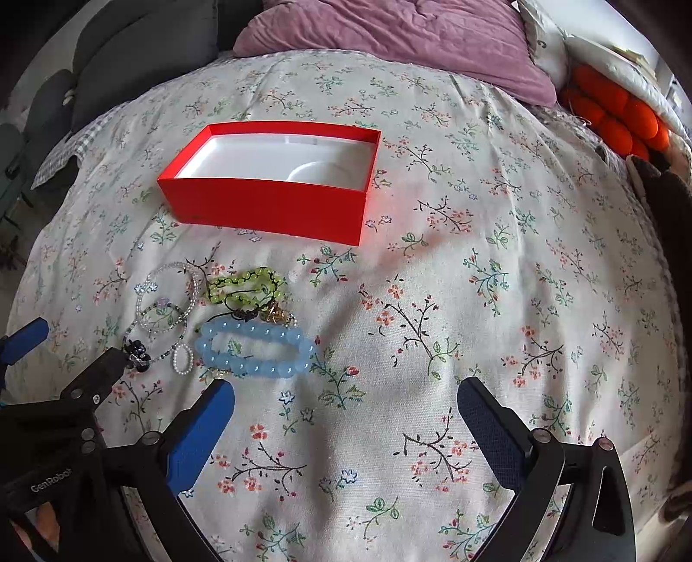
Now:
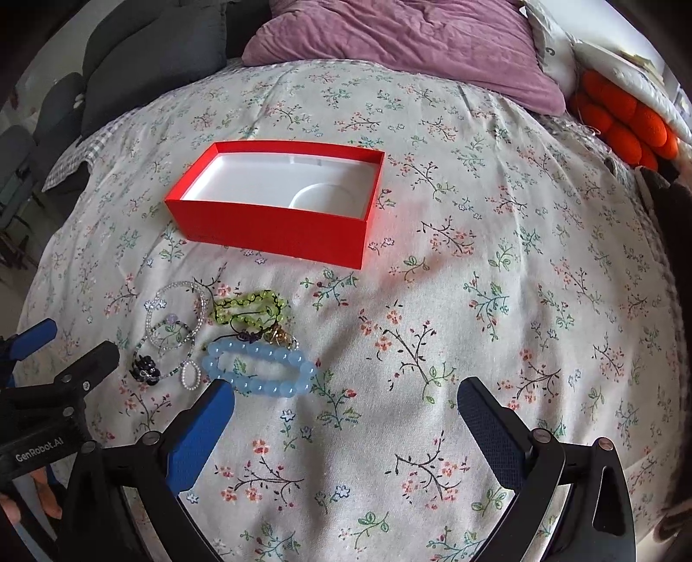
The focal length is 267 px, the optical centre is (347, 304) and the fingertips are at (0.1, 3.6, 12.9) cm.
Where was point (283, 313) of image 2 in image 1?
[280, 289]
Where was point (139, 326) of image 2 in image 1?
[129, 311]
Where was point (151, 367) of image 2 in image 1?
[141, 352]
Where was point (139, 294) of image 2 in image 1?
[129, 278]
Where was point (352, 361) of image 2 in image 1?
[354, 337]
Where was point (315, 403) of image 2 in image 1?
[315, 382]
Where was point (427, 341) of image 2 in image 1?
[429, 316]
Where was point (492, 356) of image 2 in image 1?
[495, 331]
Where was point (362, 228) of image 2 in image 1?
[362, 200]
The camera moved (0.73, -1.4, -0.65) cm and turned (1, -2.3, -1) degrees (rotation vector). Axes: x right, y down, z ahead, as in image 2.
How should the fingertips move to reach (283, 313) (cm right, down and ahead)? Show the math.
Same point in image 1: (280, 289)
Lens distortion: small
Corrected for the turn = (280, 289) rotated by (-1, 2.3, 1) degrees = (292, 293)
Parallax in y = 293 - 313 = -20 px
Pixels from centre = 293 - 304 = -11 px
Depth = (focal length * move down - pixels from centre * move ahead) / parallax = (267 * (-1.4) - (-11) * (-0.65)) / (-20) = (-373.8 - 7.15) / (-20) = -380.95 / (-20) = 19.0 cm
Right of the camera = (x - centre x) * depth / focal length = (283 - 347) * 19.0 / 267 = -4.6 cm
Down from the camera = (y - centre y) * depth / focal length = (313 - 304) * 19.0 / 267 = 0.6 cm
Offset = (right, down, depth) - fingertips = (-4.6, 0.6, 19.0) - (0.1, 3.6, 12.9) = (-4.7, -3.0, 6.1) cm
Would closing now pinch that exact spot? no
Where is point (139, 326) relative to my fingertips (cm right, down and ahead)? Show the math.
Same point in image 1: (129, 311)
Lens distortion: too large to triangulate
Depth by eye: about 18.5 cm
Right of the camera: about -18.6 cm
Down from the camera: about 2.0 cm
Offset = (right, down, depth) - fingertips = (-18.6, 2.0, 18.5) - (0.1, 3.6, 12.9) = (-18.7, -1.6, 5.6) cm
Would closing now pinch that exact spot? no
